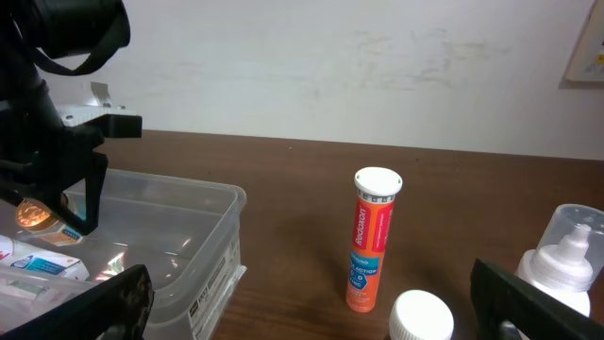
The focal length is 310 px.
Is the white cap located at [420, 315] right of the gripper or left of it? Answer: Right, as far as I can tell.
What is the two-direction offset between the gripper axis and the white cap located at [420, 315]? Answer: You'd move 0.060 metres right and 0.058 metres down.
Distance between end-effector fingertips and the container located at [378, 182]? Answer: That's about 0.140 metres.
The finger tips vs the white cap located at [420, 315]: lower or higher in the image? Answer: The finger tips are higher in the image.
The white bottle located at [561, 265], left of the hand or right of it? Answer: Right, that's it.
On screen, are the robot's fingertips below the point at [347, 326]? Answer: Nope.
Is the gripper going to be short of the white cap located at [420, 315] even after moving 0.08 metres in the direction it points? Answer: nope
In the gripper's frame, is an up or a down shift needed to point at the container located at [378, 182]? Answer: The gripper should go down.
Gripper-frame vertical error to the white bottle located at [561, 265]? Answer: It's 0.056 metres down in the gripper's frame.
